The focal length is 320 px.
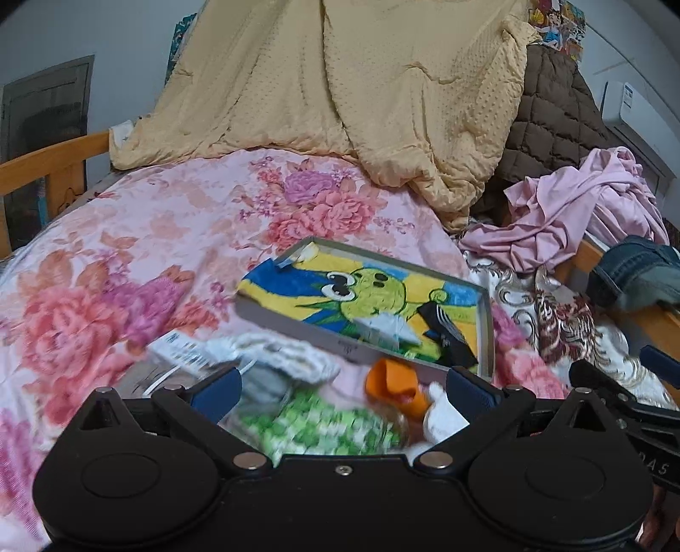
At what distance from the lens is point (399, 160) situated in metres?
0.712

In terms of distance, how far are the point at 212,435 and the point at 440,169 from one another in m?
0.845

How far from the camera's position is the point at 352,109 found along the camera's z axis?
32.18 inches

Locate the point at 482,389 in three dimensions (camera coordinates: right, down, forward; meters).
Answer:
(0.050, 0.035, 0.103)

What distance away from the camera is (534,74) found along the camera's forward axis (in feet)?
2.009

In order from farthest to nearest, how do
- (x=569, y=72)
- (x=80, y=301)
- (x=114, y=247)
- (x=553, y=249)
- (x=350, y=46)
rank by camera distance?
(x=350, y=46), (x=569, y=72), (x=553, y=249), (x=114, y=247), (x=80, y=301)

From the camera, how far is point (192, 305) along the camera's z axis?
0.394 m

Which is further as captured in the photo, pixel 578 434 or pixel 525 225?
pixel 525 225

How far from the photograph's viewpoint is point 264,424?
0.773 ft

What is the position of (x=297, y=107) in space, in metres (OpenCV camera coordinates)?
(-0.134, -0.528, 0.792)

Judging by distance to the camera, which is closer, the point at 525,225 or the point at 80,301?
the point at 80,301

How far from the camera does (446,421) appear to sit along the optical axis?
0.839 ft

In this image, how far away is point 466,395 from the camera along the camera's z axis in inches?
4.48

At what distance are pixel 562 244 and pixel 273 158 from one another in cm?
69.9

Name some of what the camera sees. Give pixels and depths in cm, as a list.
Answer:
- flowered bed (128, 263): 36.9 cm

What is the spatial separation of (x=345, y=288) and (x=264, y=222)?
0.237 meters

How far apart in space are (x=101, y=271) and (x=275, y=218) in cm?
38.6

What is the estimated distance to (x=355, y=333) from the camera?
404 millimetres
